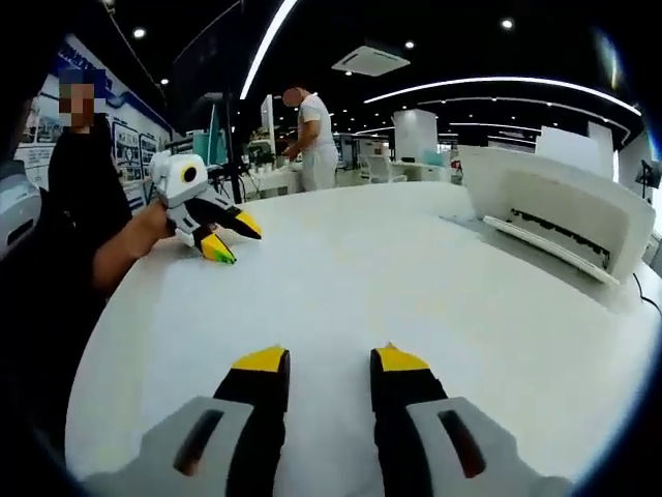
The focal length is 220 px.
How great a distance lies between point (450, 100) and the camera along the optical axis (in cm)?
384.9

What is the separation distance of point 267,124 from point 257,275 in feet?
12.051

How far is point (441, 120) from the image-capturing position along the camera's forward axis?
4.969 m

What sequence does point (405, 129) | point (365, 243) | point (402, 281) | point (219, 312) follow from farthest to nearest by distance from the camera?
point (405, 129) → point (365, 243) → point (402, 281) → point (219, 312)

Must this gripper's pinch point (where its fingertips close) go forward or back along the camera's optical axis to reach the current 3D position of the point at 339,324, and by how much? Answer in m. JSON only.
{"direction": "forward", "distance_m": 0.023}

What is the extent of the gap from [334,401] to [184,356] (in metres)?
0.109

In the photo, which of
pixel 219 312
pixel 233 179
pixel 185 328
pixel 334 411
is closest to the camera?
pixel 334 411

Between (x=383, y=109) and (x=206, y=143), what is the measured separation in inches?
207.89

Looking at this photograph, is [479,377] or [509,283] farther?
[509,283]

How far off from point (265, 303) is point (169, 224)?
23.1 cm

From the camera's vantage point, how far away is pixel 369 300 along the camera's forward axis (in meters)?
0.175

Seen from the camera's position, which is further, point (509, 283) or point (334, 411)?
point (509, 283)

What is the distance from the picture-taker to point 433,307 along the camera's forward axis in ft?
0.522

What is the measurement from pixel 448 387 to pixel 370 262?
161 millimetres

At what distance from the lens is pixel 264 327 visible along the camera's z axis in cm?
15.0

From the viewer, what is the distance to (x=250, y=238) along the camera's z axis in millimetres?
329

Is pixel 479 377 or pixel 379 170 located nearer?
pixel 479 377

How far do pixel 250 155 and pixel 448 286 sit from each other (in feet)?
11.951

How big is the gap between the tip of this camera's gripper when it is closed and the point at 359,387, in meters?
0.033

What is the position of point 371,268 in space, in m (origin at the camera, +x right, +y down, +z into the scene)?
(0.044, 0.018, 0.224)

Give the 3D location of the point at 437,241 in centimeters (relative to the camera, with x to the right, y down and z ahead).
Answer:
(15.0, -1.4, 28.0)

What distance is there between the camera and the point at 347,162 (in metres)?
5.186

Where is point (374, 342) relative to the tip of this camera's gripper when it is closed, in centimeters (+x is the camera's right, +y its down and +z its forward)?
(1.8, 0.5, 0.5)

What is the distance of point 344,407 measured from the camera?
0.091m

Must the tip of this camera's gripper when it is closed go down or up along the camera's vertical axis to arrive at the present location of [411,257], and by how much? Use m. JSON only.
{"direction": "up", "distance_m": 0.049}

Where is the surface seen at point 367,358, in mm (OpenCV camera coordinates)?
(23, 66, 121)

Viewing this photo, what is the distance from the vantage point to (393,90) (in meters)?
3.718
